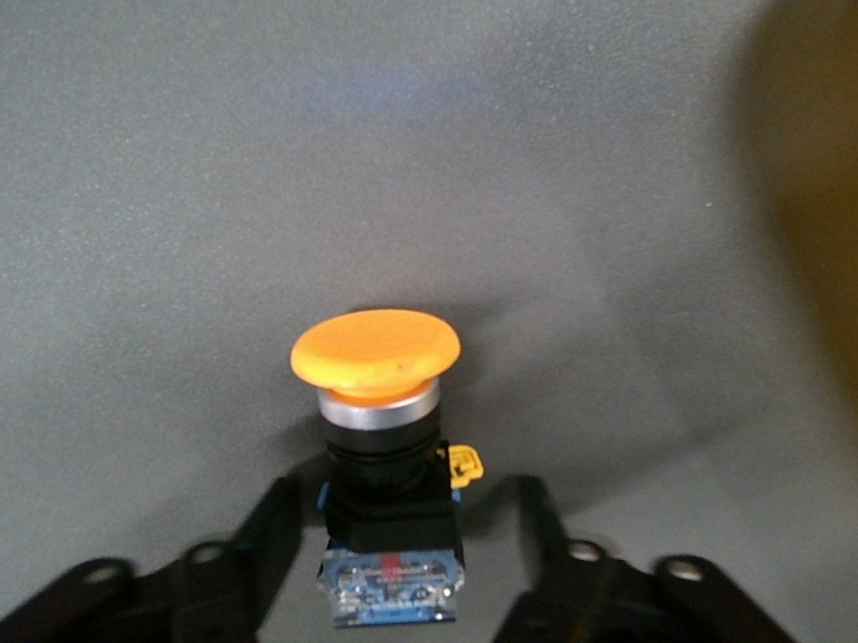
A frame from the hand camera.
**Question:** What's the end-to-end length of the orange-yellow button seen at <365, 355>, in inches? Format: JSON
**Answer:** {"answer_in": 1.5}

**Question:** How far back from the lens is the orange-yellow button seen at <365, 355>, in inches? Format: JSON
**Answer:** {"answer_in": 4.5}

